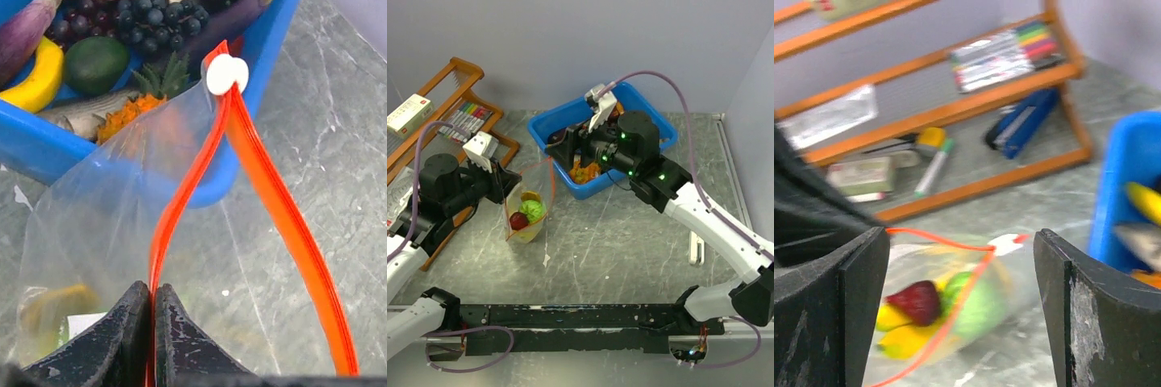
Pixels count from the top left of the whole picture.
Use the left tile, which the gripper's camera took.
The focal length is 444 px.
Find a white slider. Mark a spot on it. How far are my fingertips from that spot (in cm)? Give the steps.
Where the fingertips would meet: at (151, 291), depth ~ 14.9 cm
White slider: at (226, 75), depth ~ 17.0 cm
Forward = object depth - fingertip depth = 17.0 - 14.9 = 2.1 cm
Right of the fingertips ~ 2.8 cm
Down from the fingertips ~ -8.1 cm
Distance = sqrt(forward**2 + right**2 + down**2) = sqrt(2.1**2 + 2.8**2 + (-8.1)**2) = 8.8 cm
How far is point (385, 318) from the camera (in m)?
0.491
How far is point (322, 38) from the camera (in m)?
0.678
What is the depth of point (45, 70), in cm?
46.4
